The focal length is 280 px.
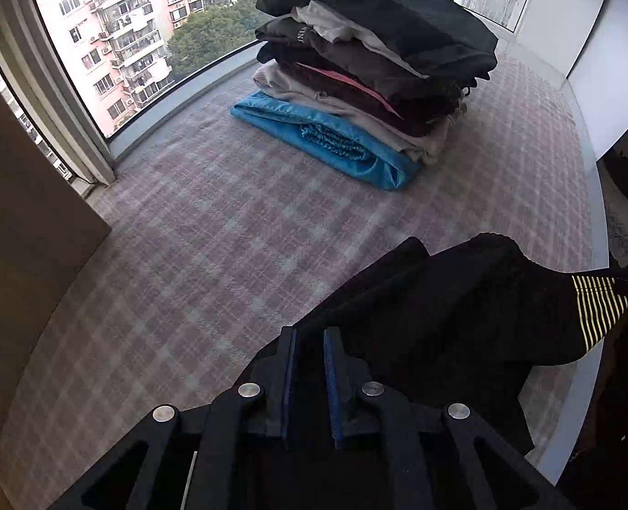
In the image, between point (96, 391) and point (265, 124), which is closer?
point (96, 391)

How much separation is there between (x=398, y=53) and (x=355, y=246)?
193 mm

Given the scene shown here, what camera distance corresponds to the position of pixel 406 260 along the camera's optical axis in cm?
25.9

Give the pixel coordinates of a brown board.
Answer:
(5, 226)

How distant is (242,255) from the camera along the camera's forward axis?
27.6 centimetres

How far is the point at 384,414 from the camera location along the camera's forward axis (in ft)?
0.212

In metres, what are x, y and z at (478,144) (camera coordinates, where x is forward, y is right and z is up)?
(0.363, 0.259, 0.175)

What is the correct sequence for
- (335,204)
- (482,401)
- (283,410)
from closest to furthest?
(283,410) < (482,401) < (335,204)

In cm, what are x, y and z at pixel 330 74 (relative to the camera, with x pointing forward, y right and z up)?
(27.6, 2.0, 20.9)

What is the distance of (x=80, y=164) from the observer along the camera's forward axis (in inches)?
10.21

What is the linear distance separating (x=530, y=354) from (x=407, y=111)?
26.4cm

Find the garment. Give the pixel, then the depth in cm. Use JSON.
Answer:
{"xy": [451, 312], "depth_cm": 20.6}

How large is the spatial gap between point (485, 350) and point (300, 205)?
0.781 ft

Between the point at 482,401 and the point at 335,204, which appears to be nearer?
the point at 482,401

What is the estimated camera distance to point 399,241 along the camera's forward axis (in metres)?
0.288

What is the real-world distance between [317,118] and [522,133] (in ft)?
1.389

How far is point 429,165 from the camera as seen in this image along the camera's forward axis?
33.4 cm

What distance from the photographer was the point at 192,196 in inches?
12.00

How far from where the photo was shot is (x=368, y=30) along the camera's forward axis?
193mm
